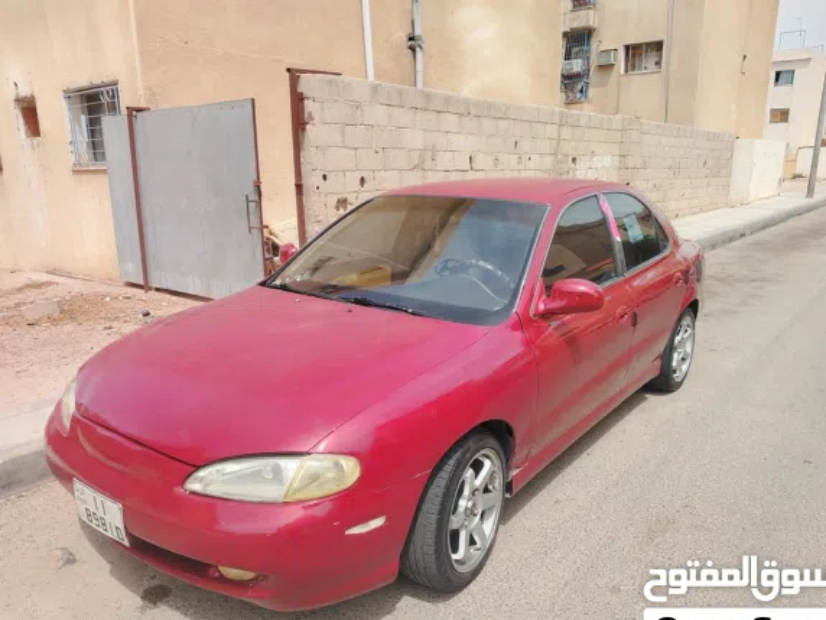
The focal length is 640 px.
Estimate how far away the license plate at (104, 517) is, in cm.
201.6
